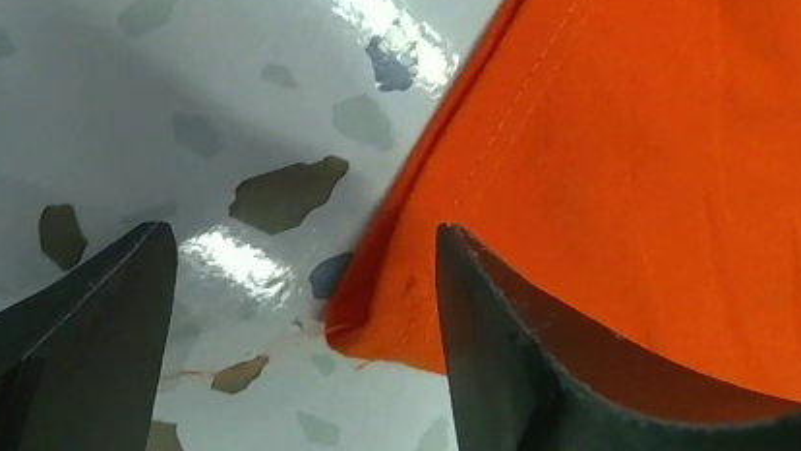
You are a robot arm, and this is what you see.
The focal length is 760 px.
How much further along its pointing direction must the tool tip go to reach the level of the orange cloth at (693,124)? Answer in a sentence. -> Along the tool axis, the orange cloth sits beyond the tool tip by 1.9in.
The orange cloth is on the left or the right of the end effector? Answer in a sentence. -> To center on the orange cloth, the arm must translate right.
